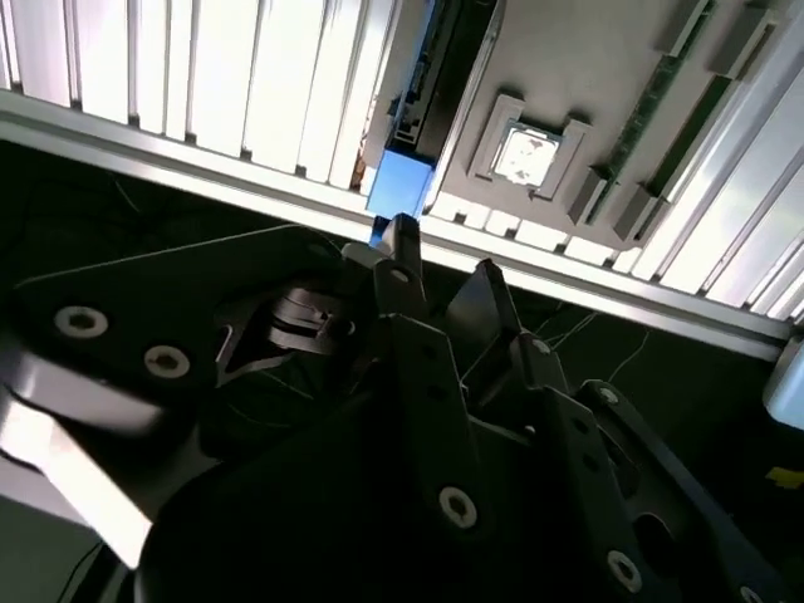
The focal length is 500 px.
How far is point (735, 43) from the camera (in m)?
0.275
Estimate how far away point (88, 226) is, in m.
1.314
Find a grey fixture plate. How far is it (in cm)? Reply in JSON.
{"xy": [591, 64], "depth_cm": 29.6}
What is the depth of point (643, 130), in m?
0.290
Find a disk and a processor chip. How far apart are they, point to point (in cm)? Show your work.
Disk: at (400, 189), depth ≈ 19.0 cm
Processor chip: at (521, 151), depth ≈ 31.5 cm
Difference in the image plane ≈ 9.3 cm
Depth difference = 31.5 − 19.0 = 12.5 cm
Distance = √(difference in the image plane² + depth difference²) = √(9.3² + 12.5²) = 15.6 cm
